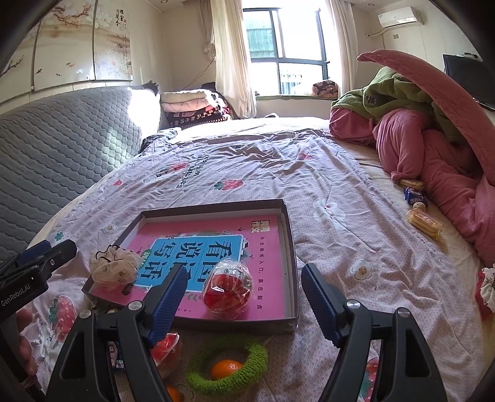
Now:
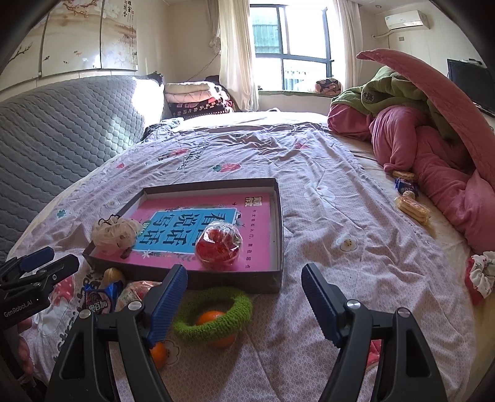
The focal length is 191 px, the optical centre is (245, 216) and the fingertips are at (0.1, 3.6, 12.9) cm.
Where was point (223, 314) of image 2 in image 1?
[238, 368]
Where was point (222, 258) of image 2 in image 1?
[233, 307]
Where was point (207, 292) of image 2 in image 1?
[218, 340]
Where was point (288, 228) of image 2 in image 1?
[300, 258]
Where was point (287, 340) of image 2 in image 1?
[304, 385]
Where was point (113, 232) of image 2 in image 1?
[112, 269]
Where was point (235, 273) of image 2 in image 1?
[248, 321]
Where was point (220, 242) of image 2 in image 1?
[230, 290]
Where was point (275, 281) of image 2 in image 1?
[291, 326]
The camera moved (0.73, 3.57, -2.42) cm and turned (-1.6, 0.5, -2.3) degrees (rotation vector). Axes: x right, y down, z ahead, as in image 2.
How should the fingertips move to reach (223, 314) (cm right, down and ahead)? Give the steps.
Same point in image 1: (238, 368)
Lens distortion: too large to triangulate
Depth by eye ~ 14.1 cm
Right of the camera ~ -1.8 cm
Down from the camera ~ 8.1 cm
Offset = (right, down, depth) - fingertips = (-1.8, 8.1, 14.1) - (0.1, 3.6, 12.9) = (-1.9, 4.5, 1.2) cm
Would closing now pinch that exact spot? no
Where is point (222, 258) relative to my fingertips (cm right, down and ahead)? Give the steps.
Same point in image 1: (233, 307)
Lens distortion: too large to triangulate
Depth by eye ~ 18.5 cm
Right of the camera ~ -2.3 cm
Down from the camera ~ 4.2 cm
Offset = (right, down, depth) - fingertips = (-2.3, 4.2, 18.5) - (0.1, 3.6, 12.9) = (-2.4, 0.6, 5.6) cm
Would closing now pinch that exact spot? no
